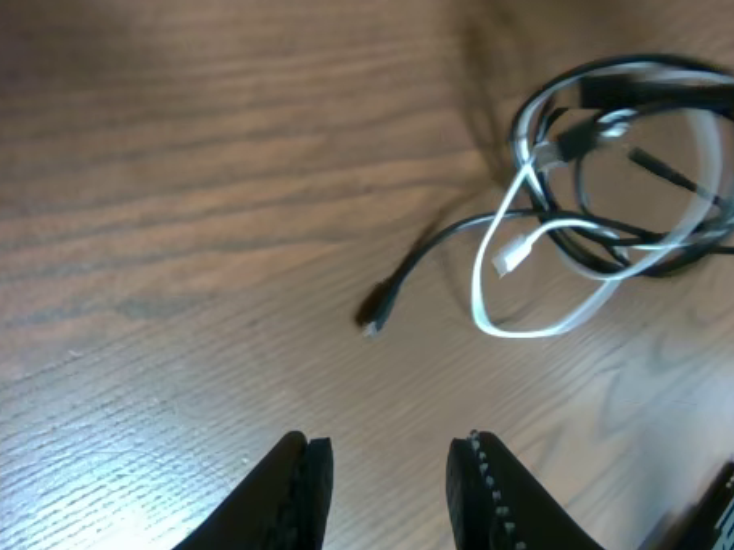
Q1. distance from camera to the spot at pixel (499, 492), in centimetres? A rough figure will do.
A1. Roughly 7 cm

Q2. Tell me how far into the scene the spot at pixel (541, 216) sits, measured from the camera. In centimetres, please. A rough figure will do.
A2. Roughly 33 cm

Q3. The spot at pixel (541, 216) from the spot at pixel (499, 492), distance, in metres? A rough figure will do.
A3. Roughly 0.29 m

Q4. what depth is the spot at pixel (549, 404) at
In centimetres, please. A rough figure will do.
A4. Roughly 36 cm

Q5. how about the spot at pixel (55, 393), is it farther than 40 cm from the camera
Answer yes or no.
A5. No

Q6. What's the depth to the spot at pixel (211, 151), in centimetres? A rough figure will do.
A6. Roughly 22 cm

